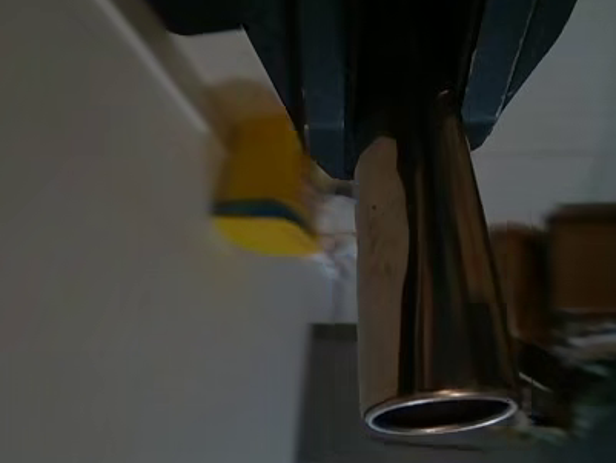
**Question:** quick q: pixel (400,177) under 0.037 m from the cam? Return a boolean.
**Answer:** False

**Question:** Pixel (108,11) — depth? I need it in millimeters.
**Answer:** 1046 mm.

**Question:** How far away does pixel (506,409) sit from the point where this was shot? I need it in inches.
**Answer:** 2.8 in.

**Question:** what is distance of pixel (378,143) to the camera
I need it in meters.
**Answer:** 0.074 m.

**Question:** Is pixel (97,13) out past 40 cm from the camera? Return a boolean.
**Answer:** True

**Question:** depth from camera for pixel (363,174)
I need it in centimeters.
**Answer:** 7.5 cm.

